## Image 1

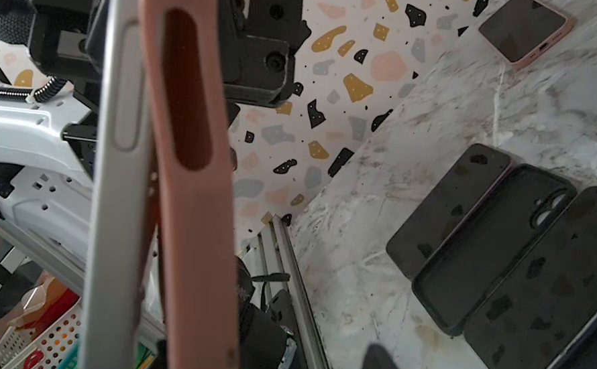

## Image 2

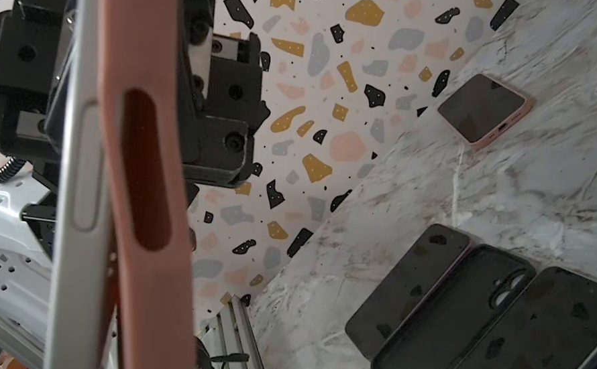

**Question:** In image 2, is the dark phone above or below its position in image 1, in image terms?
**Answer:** below

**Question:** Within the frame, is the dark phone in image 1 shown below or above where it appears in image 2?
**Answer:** above

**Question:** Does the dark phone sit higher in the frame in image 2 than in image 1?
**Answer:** no

